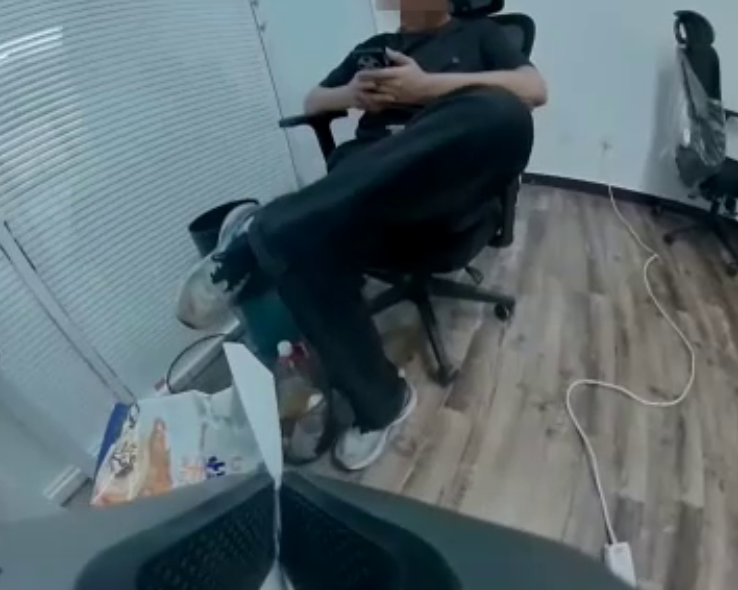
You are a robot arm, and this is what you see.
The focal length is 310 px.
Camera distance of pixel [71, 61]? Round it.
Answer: Roughly 47 centimetres
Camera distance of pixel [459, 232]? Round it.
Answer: Roughly 68 centimetres
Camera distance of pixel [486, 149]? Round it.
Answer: Roughly 38 centimetres
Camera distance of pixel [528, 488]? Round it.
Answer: Roughly 67 centimetres
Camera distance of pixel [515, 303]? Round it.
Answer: Roughly 119 centimetres
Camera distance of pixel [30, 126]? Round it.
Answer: Roughly 43 centimetres
